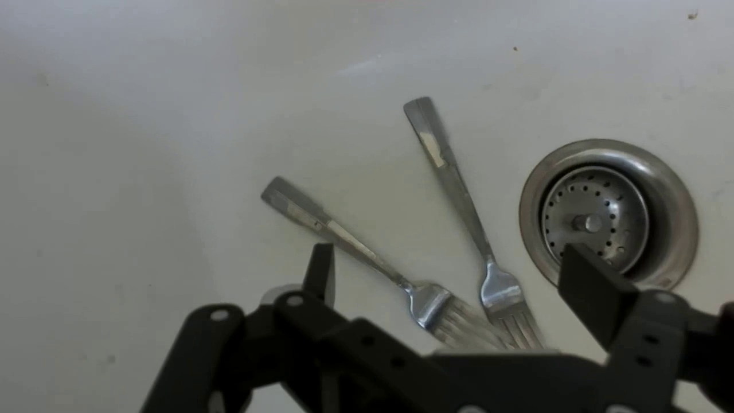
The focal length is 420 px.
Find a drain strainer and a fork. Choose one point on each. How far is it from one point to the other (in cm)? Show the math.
Drain strainer: pixel (594, 208), depth ≈ 29.1 cm
Fork: pixel (500, 291), depth ≈ 26.6 cm
Offset across the image ≈ 9.0 cm
Depth offset = 29.1 − 26.6 = 2.5 cm
Total distance = √(offset across the image² + depth offset²) = √(9.0² + 2.5²) = 9.3 cm
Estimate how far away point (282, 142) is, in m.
0.298
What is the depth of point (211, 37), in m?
0.280
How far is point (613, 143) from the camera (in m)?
0.290
